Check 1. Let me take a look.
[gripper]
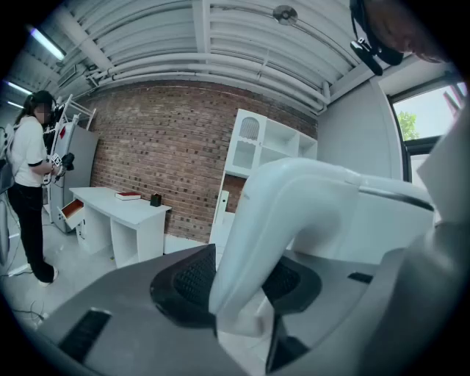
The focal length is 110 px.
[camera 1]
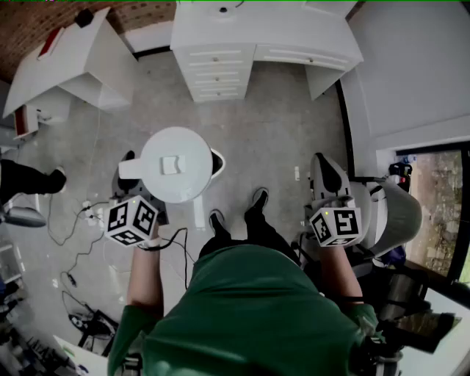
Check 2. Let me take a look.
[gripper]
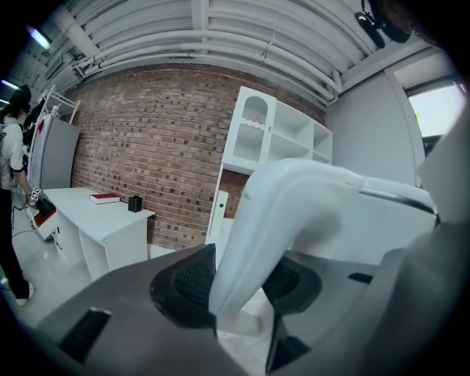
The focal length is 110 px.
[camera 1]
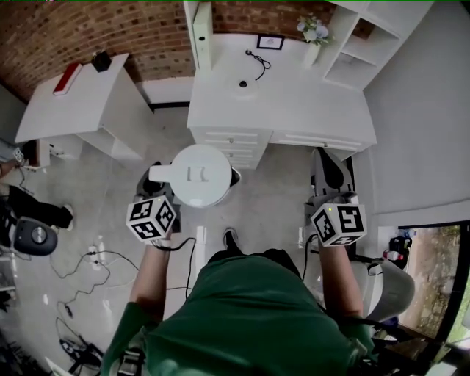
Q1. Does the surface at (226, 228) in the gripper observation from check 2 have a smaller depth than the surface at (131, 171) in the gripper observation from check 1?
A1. Yes

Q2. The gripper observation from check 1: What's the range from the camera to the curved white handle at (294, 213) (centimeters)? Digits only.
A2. 5.3

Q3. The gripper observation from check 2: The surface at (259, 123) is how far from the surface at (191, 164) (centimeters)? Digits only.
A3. 69.1

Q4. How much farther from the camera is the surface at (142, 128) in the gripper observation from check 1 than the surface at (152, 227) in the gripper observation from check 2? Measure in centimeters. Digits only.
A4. 20.9

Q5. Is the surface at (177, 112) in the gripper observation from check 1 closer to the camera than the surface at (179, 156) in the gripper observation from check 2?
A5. No

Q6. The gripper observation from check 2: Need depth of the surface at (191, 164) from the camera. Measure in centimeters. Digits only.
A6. 98.8

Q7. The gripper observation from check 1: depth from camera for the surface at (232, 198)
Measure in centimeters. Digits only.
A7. 135.4

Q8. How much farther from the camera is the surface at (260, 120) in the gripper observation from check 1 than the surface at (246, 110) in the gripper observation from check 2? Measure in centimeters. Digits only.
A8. 29.2

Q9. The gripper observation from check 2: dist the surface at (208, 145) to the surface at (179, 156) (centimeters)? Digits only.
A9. 29.2

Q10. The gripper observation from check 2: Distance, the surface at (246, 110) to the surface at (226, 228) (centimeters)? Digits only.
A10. 96.6

